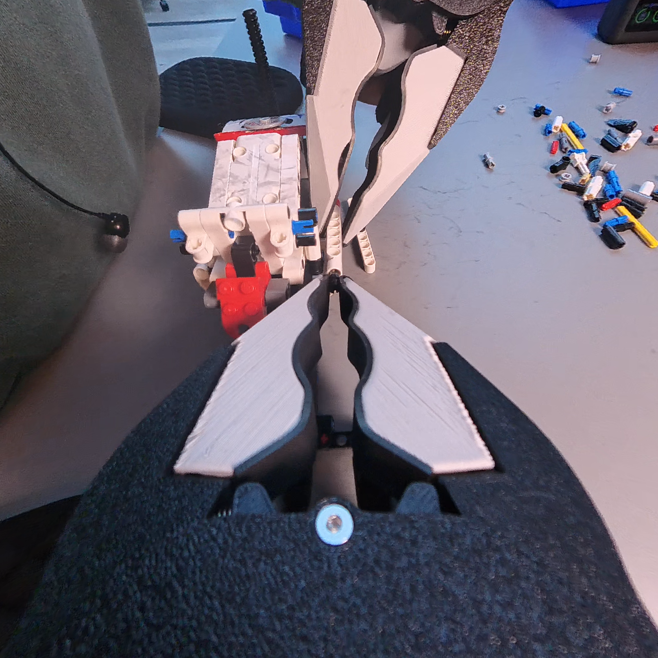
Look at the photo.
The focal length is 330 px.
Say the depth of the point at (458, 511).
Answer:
The point at (458, 511) sits 6 centimeters from the camera.
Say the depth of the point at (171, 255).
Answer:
The point at (171, 255) sits 25 centimeters from the camera.
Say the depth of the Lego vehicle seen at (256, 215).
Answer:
The Lego vehicle seen at (256, 215) sits 12 centimeters from the camera.
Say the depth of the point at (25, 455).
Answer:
The point at (25, 455) sits 18 centimeters from the camera.
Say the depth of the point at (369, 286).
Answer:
The point at (369, 286) sits 22 centimeters from the camera.
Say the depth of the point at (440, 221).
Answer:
The point at (440, 221) sits 24 centimeters from the camera.
